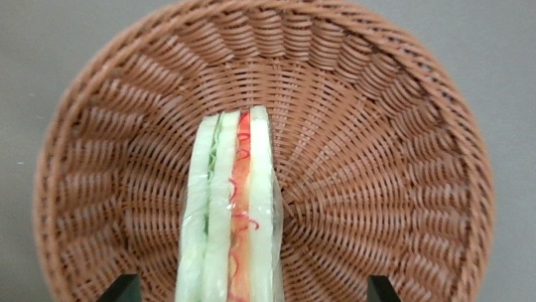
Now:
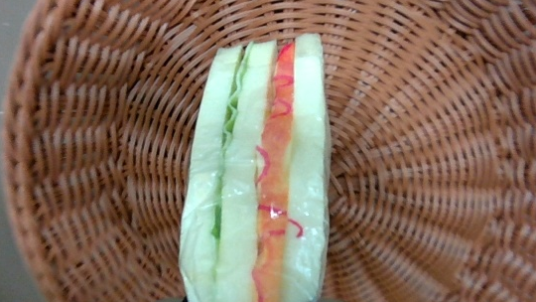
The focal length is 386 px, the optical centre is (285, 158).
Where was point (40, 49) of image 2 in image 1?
[72, 115]
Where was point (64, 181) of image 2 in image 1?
[78, 214]
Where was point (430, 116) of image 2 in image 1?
[353, 157]
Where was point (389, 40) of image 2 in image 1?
[321, 105]
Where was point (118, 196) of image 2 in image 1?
[118, 226]
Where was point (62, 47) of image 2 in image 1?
[86, 114]
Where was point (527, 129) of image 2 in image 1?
[420, 165]
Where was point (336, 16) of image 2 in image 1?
[284, 89]
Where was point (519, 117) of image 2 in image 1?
[414, 156]
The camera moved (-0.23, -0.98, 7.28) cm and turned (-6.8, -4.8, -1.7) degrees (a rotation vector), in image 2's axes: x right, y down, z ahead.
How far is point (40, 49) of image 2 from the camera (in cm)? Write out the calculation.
Match in image 1: (72, 115)
Lens distortion: small
Corrected for the turn = (72, 115) rotated by (6.8, 4.8, 1.7) degrees = (111, 65)
Disparity in x = 111 - 40 = 71 px
Pixels from centre = 111 - 285 = -174 px
Depth = (focal length * move right - pixels from centre * move ahead) / disparity = (386 * (-0.23) - (-174) * 7.28) / 71 = (-88.78 - (-1266.72)) / 71 = 1177.94 / 71 = 16.6 cm
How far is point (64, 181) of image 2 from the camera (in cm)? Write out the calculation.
Match in image 1: (78, 214)
Lens distortion: small
Corrected for the turn = (78, 214) rotated by (6.8, 4.8, 1.7) degrees = (119, 161)
Disparity in x = 119 - 64 = 55 px
Pixels from centre = 119 - 285 = -166 px
Depth = (focal length * move right - pixels from centre * move ahead) / disparity = (386 * (-0.23) - (-166) * 7.28) / 55 = (-88.78 - (-1208.48)) / 55 = 1119.7 / 55 = 20.4 cm
